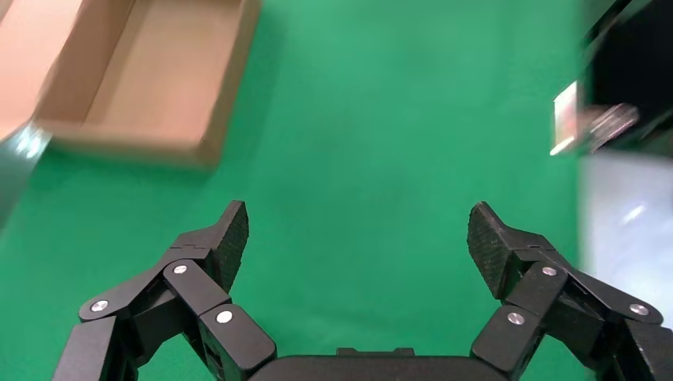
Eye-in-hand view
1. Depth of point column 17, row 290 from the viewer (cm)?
31.7
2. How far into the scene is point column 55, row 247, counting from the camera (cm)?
32.6
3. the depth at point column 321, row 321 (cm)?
30.4
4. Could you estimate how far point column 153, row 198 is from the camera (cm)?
33.4
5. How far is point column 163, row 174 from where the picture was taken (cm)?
34.0
